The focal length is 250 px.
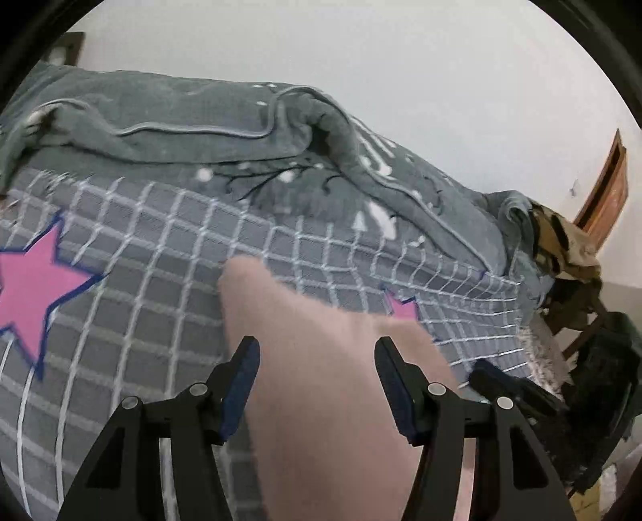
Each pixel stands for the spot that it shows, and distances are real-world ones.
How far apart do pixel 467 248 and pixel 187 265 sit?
495mm

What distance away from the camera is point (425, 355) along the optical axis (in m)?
0.23

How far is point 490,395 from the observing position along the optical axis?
0.14 meters

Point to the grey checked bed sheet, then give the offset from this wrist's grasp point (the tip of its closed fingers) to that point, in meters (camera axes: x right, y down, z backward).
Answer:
[133, 332], offset (-0.151, 0.009, -0.028)

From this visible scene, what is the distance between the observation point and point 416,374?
0.09 metres

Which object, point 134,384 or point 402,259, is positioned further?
point 402,259

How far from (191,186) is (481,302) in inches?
24.27

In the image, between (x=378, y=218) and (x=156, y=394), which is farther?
(x=378, y=218)

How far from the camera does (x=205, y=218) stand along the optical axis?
265mm

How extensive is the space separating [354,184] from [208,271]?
0.25 m

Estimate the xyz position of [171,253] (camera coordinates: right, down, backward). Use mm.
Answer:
(-158, -28, -234)

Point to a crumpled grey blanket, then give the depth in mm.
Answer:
[192, 120], 249 mm

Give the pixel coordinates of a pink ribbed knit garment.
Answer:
(332, 420)

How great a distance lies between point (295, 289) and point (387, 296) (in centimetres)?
14.2

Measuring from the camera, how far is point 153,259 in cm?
21.3

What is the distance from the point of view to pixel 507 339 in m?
0.44

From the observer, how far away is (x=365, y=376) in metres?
0.18

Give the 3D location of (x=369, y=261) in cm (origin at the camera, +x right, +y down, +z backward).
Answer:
(8.0, -2.8, -37.2)

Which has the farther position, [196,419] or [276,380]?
[276,380]

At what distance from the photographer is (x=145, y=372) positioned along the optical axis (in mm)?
144
